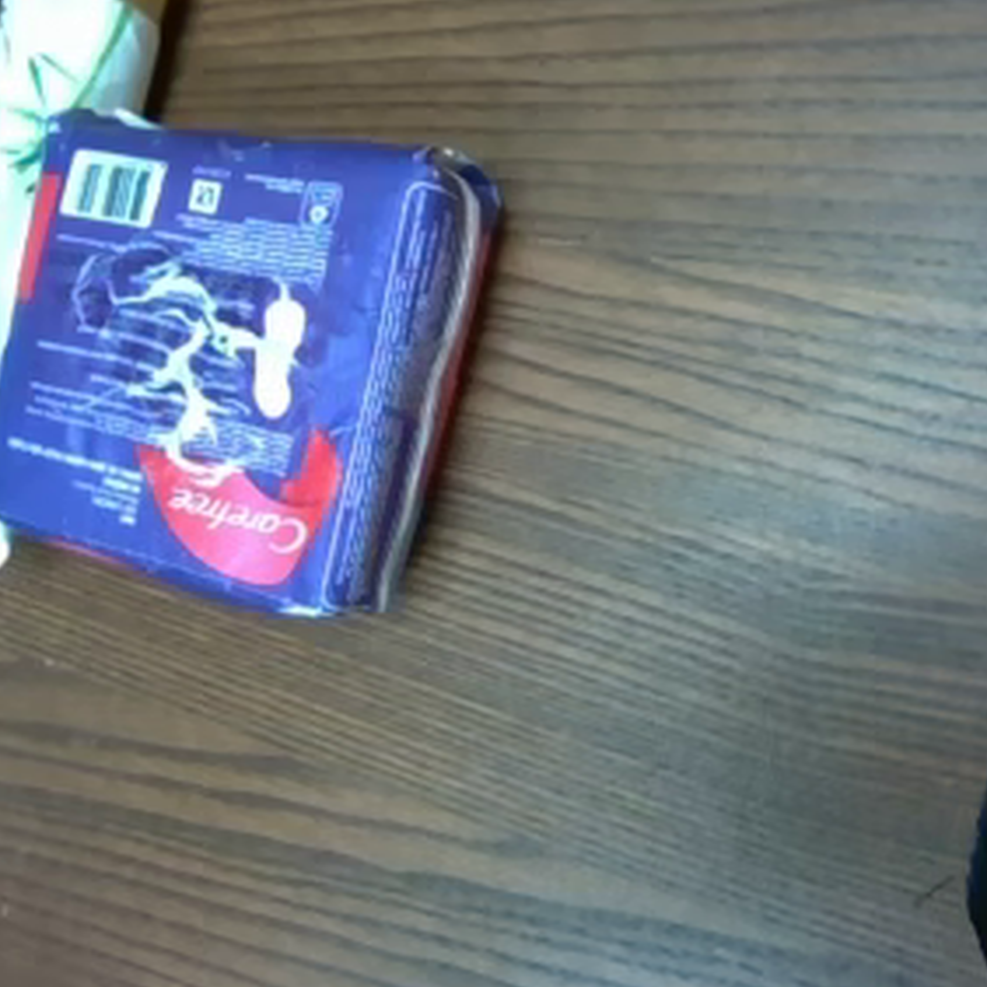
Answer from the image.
the purple packet width, estimated (centimeters)	12.5
sensor-to-small barcode at [113, 190] distance (centimeters)	31.1
the purple packet depth (from camera) (centimeters)	29.3
true distance the purple packet at [253, 267] to the small barcode at [113, 190] (centimeters)	5.1
